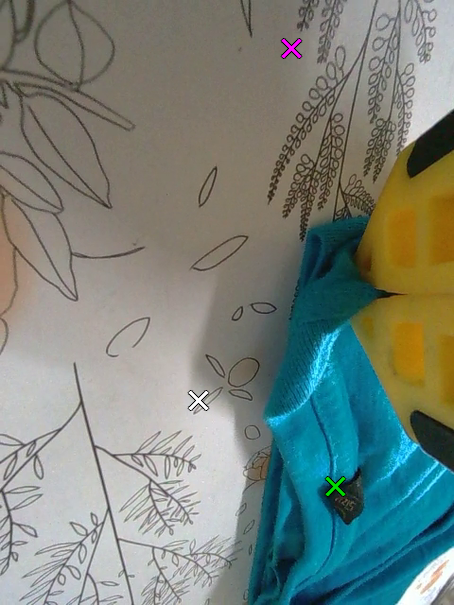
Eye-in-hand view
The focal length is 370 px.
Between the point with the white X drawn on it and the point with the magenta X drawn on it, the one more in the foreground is the point with the magenta X drawn on it.
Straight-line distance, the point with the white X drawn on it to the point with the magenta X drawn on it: 7.6 centimetres.
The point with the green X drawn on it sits 12.1 centimetres from the camera.
